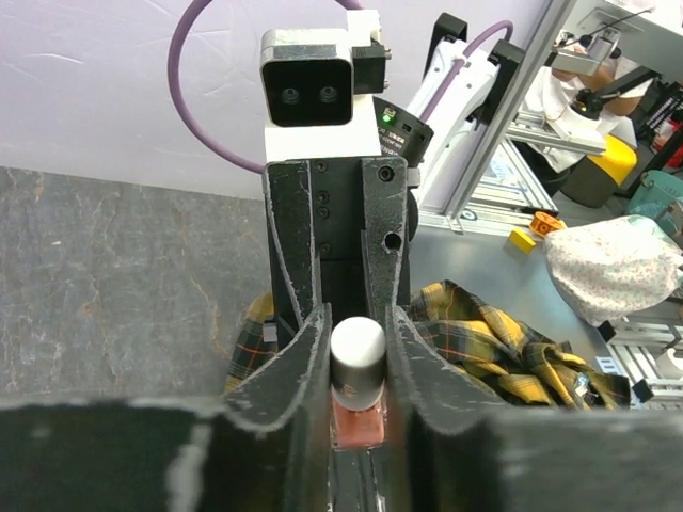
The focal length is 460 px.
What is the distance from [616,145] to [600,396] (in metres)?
2.751

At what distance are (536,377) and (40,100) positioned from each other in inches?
31.10

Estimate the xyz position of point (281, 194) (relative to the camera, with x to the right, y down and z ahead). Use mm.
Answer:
(-27, -28, 213)

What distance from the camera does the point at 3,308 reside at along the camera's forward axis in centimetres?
54.6

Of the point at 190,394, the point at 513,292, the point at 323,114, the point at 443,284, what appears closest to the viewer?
the point at 323,114

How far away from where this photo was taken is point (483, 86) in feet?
1.438

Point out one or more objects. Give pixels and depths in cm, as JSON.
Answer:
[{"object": "cap", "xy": [356, 357], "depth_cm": 12.0}]

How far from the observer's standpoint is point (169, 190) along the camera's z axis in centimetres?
76.1

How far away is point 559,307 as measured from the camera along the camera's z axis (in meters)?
0.791

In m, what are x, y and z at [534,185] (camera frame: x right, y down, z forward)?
(0.473, -0.174, 1.104)

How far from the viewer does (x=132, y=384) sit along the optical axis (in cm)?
51.8

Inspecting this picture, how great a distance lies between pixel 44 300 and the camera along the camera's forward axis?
565 mm

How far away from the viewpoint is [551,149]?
135.1cm

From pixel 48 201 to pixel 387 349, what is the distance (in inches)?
28.52

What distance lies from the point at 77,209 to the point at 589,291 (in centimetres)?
80.3

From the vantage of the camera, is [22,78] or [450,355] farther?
[22,78]

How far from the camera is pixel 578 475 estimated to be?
3.0 centimetres

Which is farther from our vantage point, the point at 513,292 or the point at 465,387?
the point at 513,292
